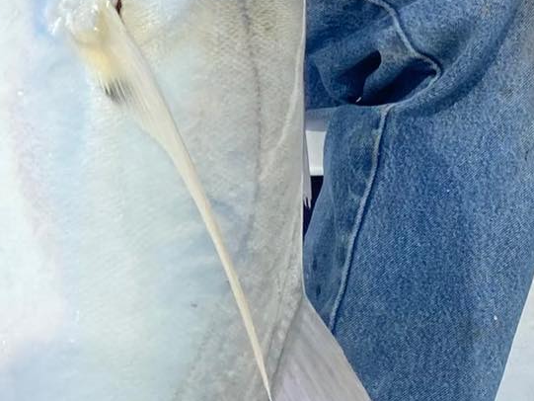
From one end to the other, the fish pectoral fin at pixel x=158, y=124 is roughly 20 cm.
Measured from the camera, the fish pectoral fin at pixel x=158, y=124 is 86 cm away.
